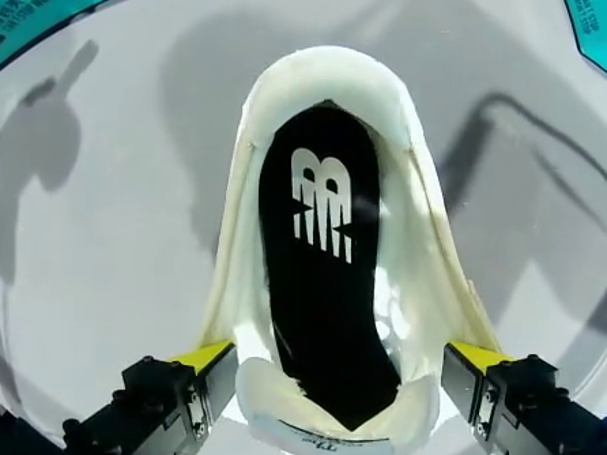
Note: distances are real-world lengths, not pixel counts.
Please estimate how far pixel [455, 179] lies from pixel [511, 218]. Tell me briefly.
Roughly 0.060 m.
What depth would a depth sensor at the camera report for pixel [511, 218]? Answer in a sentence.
It's roughly 0.181 m from the lens.
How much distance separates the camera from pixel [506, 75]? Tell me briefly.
Estimated at 0.165 m.
